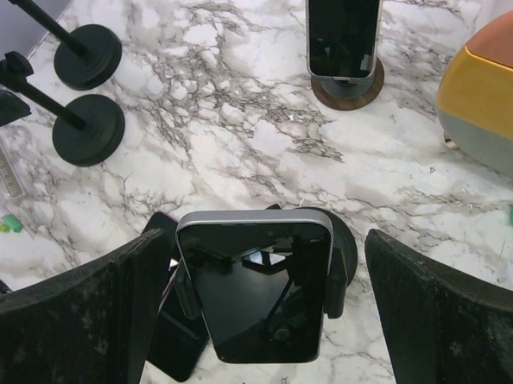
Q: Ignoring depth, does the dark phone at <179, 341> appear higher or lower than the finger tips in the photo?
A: lower
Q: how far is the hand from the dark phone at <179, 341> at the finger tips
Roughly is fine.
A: 31 centimetres
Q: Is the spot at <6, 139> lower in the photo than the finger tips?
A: no
